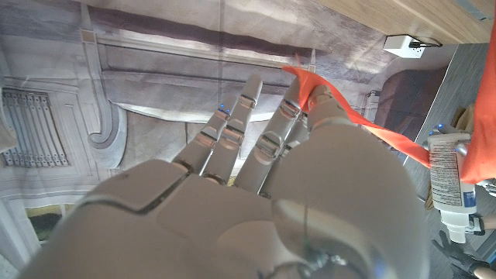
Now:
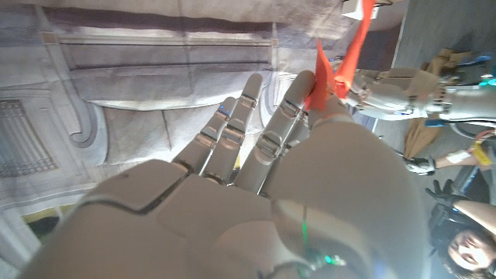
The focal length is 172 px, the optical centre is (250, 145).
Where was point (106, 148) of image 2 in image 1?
[122, 152]
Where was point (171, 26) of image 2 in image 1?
[209, 40]
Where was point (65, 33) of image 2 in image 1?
[104, 34]
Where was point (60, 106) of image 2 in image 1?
[85, 104]
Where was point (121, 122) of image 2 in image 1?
[142, 128]
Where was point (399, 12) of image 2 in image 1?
[446, 54]
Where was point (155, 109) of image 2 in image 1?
[178, 120]
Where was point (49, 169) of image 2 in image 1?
[62, 165]
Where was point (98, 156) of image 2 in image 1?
[112, 160]
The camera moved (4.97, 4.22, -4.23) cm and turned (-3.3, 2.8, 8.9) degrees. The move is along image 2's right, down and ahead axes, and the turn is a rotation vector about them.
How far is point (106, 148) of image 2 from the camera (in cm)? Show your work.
Match in image 1: (122, 152)
Lens distortion: small
Without the rotation = (122, 152) rotated by (3.3, -2.8, -8.9) degrees = (111, 163)
Disparity in y = 163 − 148 = 15 px
Pixels from centre = 163 − 145 = 18 px
Depth = (focal length × move down − pixels from centre × move ahead) / disparity = (172 × 4.22 − 18 × (-4.23)) / 15 = (725.84 − (-76.14)) / 15 = 801.98 / 15 = 53.5 cm
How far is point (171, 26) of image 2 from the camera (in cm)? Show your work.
Match in image 1: (209, 40)
Lens distortion: small, but non-square pixels can throw off triangulation
Depth ≈ 49.0 cm
